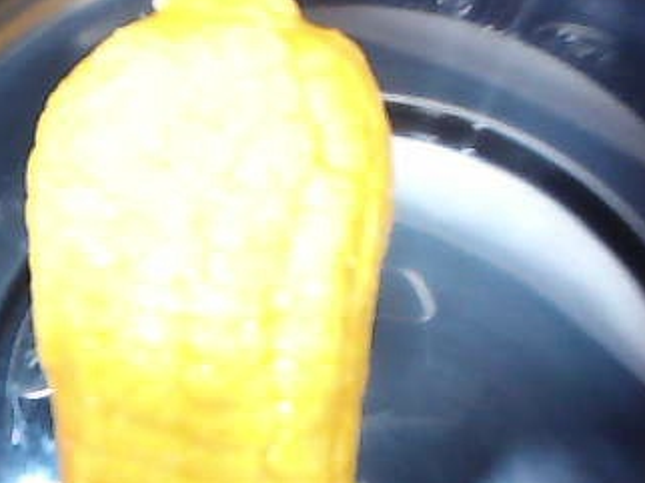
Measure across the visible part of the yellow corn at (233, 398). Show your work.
Real size ≈ 3.4 cm
Edge pixels: (53, 398), (363, 398)
Size in the image = 363 - 53 = 310 px
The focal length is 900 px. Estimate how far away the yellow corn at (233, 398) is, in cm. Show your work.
Depth = focal length × real size / size in the image = 900 × 3.4 / 310 = 9.9 cm
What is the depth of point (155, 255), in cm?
8.8
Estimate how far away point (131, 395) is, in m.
0.09
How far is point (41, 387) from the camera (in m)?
0.18
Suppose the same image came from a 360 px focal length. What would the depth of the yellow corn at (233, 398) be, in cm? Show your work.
Depth = focal length × real size / size in the image = 360 × 3.4 / 310 = 3.9 cm
